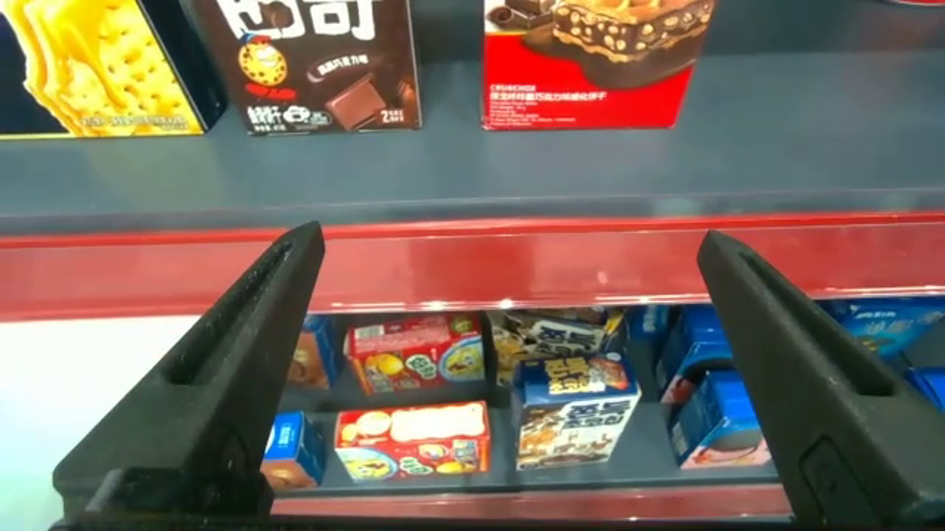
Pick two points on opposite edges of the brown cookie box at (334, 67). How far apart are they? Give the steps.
Physical size ≈ 9.2 cm
Opposite edges: (217, 67), (415, 67)
Size in the image = 415 - 217 = 198 px
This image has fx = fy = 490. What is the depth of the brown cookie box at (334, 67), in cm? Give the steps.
Distance = focal length · physical size / size in the image = 490 · 9.2 / 198 = 22.8 cm
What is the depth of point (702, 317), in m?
0.494
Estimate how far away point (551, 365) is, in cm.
43.5
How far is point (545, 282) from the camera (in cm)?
21.5
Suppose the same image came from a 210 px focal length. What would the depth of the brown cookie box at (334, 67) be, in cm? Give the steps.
Distance = focal length · physical size / size in the image = 210 · 9.2 / 198 = 9.8 cm
